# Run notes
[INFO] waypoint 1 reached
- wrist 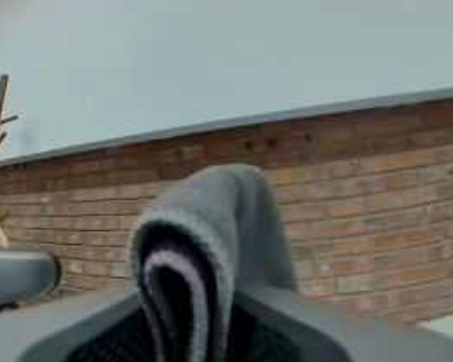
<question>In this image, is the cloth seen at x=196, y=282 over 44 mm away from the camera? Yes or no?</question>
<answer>yes</answer>
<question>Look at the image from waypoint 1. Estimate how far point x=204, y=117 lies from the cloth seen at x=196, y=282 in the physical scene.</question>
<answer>about 733 mm</answer>
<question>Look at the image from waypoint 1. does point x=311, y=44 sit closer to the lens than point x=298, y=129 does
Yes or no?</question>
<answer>yes</answer>
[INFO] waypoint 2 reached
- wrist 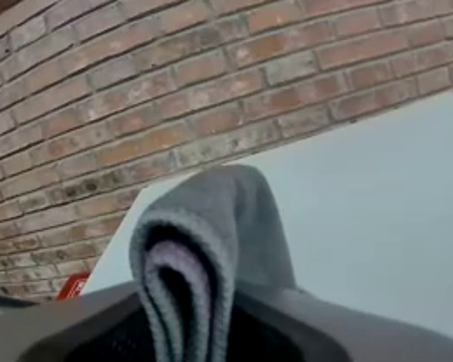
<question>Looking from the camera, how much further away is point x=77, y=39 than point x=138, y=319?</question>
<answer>about 405 mm</answer>
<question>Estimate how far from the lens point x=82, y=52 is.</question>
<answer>about 493 mm</answer>
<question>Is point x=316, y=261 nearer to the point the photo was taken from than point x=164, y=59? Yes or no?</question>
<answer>yes</answer>
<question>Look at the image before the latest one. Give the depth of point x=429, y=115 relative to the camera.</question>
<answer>about 767 mm</answer>
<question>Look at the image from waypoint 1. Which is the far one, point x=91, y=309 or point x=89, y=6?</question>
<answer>point x=89, y=6</answer>
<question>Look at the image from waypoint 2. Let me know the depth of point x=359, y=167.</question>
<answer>about 416 mm</answer>
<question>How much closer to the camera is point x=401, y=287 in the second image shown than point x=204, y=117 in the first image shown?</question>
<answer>546 mm</answer>
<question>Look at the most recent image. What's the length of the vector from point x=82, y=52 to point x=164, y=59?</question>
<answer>about 195 mm</answer>
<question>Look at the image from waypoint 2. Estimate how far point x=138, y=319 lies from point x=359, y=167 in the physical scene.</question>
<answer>about 423 mm</answer>
